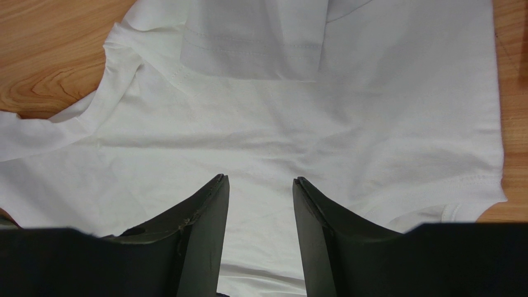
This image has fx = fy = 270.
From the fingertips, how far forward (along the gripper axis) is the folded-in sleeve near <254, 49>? 6.0cm.
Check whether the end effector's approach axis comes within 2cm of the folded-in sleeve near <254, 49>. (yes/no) No.
